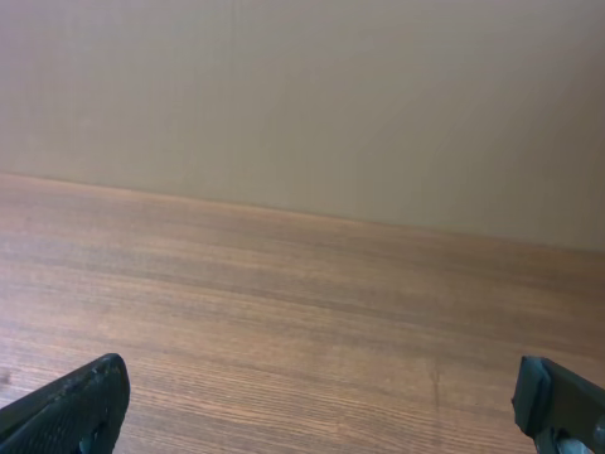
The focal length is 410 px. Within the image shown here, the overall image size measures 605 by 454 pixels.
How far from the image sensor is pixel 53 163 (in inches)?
27.12

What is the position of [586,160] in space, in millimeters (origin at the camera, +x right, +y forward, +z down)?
(394, 537, -92)

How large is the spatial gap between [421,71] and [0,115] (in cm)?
64.7

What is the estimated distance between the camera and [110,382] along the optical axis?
90 mm

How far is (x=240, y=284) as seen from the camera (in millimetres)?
457

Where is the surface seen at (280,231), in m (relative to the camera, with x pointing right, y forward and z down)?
(-0.030, 0.581, 0.006)

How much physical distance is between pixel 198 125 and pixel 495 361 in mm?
499

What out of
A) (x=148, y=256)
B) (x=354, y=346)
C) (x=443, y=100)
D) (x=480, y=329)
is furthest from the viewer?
(x=443, y=100)

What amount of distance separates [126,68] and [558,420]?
2.161ft

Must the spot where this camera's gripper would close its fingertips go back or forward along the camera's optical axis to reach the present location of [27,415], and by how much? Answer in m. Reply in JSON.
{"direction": "back", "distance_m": 0.028}

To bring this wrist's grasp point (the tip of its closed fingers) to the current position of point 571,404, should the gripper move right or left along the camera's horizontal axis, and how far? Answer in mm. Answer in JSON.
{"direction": "right", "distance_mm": 45}

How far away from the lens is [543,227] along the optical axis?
588 millimetres

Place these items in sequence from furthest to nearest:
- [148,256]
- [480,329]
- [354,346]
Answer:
1. [148,256]
2. [480,329]
3. [354,346]

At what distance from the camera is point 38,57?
61.6cm

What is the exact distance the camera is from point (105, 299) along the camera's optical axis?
1.373 ft

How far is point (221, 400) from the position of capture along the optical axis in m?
0.315

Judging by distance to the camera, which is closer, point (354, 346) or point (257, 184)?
point (354, 346)

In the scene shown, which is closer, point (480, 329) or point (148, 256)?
point (480, 329)

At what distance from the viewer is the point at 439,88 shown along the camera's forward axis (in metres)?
0.534

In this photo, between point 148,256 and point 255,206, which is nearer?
point 148,256

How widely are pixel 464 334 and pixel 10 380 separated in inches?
15.36

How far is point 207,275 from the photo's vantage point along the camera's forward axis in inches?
18.46

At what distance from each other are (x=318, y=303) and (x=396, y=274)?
117mm

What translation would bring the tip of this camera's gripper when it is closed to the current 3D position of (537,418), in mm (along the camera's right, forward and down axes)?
(45, -9, 7)

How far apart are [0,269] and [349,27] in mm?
494

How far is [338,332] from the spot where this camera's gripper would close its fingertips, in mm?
306

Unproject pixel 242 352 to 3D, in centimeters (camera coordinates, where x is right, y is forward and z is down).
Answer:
(-5.2, 36.2, 11.0)
